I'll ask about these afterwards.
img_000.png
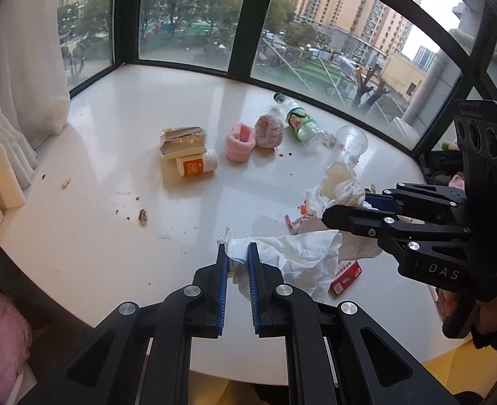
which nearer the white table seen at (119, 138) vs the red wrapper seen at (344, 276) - The red wrapper
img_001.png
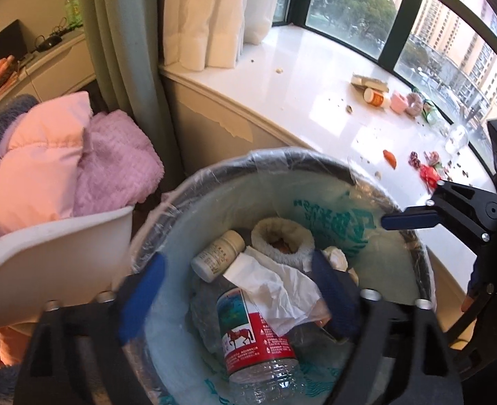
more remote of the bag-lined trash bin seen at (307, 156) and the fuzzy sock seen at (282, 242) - The fuzzy sock
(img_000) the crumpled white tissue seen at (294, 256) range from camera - 12.6 cm
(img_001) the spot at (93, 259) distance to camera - 21.8 cm
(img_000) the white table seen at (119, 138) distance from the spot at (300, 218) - 41.4 cm
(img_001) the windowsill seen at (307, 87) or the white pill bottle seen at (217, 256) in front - The white pill bottle
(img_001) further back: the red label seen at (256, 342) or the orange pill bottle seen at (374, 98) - The orange pill bottle
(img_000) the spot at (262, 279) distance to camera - 9.0 cm
